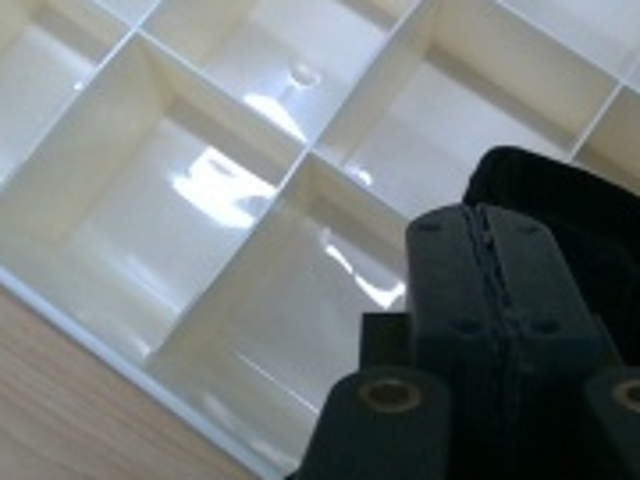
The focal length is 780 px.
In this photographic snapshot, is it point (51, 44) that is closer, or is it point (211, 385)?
point (211, 385)

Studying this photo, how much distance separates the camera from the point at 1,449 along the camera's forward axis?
242 mm

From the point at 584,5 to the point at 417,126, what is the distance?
7.1 cm

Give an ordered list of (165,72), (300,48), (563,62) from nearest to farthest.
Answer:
(563,62) → (165,72) → (300,48)

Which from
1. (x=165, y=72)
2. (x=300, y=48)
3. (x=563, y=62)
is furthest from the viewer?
(x=300, y=48)

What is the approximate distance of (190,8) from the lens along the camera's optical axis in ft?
0.735

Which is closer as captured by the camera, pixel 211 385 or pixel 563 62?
pixel 563 62

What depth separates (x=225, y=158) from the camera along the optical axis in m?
0.250

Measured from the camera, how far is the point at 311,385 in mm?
236

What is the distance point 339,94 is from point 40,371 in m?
0.126

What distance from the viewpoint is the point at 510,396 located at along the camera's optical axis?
7.5 centimetres

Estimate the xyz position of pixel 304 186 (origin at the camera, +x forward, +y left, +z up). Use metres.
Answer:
(0.218, 0.004, 0.015)

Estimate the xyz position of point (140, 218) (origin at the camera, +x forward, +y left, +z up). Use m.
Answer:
(0.249, 0.055, 0.007)

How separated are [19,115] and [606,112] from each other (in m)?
0.183

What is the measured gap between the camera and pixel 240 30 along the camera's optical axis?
0.845ft

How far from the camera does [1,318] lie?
25.0 cm

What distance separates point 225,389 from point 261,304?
0.027 meters

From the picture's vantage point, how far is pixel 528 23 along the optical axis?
0.204 metres

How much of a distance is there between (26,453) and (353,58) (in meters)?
0.157

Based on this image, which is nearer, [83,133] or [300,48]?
[83,133]

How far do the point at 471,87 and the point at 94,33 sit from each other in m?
0.123

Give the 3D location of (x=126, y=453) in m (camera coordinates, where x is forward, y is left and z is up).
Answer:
(0.239, 0.057, -0.063)

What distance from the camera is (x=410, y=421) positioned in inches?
2.61
